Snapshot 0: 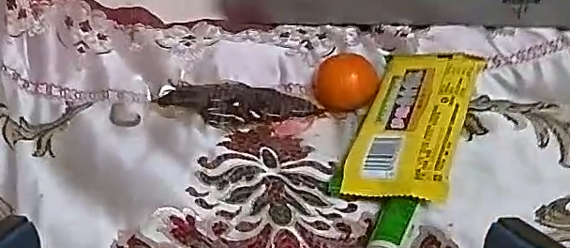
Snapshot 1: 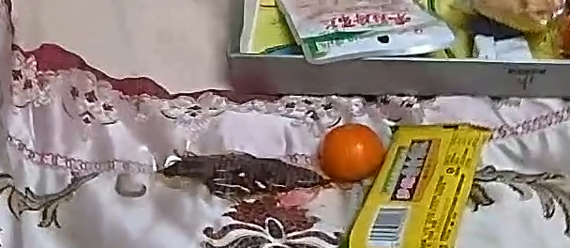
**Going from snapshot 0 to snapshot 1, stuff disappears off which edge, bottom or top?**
bottom

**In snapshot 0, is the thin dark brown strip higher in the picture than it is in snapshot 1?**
yes

